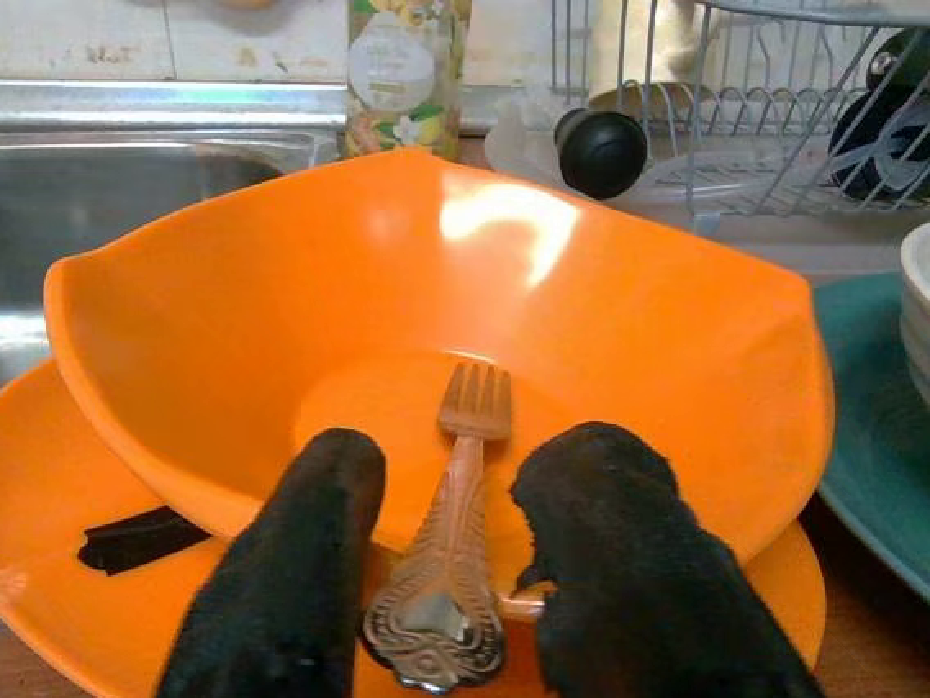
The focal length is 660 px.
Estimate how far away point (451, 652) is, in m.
0.092
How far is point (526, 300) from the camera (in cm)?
24.0
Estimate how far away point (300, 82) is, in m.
0.556
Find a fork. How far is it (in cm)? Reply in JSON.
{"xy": [433, 630], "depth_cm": 9.3}
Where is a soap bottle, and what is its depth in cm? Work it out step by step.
Pixel: (403, 41)
Opposite edges: (349, 77), (460, 80)
Size in pixels = √((460 - 349)² + (80 - 77)²) = 111 px
True size ≈ 7.6 cm
Distance = focal length · true size / size in pixels = 660 · 7.6 / 111 = 45.2 cm
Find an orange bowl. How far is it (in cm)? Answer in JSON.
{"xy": [292, 307], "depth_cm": 22.7}
